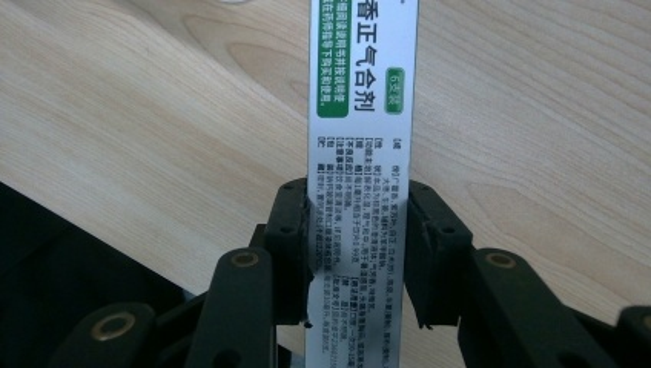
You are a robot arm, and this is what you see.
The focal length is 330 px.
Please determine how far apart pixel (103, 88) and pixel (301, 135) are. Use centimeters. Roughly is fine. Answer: about 11 centimetres
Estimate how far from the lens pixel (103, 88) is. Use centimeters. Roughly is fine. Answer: about 18 centimetres
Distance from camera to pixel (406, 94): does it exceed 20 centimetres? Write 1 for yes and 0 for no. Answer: 0
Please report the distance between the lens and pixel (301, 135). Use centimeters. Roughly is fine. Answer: about 18 centimetres
